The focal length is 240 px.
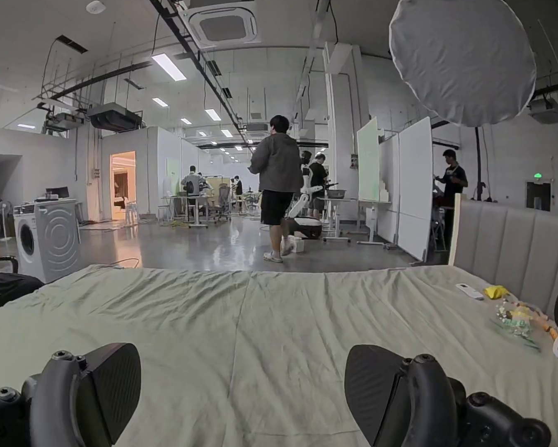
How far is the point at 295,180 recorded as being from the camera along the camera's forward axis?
2735 millimetres

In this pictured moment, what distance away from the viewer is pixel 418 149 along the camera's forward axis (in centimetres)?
267.7

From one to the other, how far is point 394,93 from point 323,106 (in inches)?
93.06

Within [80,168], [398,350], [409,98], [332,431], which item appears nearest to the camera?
[332,431]

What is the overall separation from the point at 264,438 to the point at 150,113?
8509 millimetres

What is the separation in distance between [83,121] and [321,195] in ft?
24.132

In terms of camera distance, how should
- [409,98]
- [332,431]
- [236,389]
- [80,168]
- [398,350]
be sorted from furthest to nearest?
[409,98], [80,168], [398,350], [236,389], [332,431]

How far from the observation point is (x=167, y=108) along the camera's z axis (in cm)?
687.3

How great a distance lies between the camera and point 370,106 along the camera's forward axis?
6092 mm

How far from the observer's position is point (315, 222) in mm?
4133

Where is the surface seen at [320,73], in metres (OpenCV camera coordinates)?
(1.374, -4.474, 6.185)

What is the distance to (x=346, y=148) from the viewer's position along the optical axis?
19.167 feet

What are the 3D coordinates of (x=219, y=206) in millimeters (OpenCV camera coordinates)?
(-1590, -475, 6229)

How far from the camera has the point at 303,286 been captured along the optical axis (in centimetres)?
87.4

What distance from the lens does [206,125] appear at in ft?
24.503

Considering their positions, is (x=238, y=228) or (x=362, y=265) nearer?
(x=362, y=265)

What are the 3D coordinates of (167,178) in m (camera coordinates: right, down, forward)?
(-3.496, -1.467, 6.855)

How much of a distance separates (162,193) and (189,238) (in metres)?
3.215

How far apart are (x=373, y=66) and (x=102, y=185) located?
9.314 meters

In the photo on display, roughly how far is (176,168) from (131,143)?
69.52 inches

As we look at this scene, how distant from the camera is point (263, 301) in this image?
28.98 inches

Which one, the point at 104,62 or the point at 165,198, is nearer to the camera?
the point at 104,62

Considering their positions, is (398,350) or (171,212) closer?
(398,350)
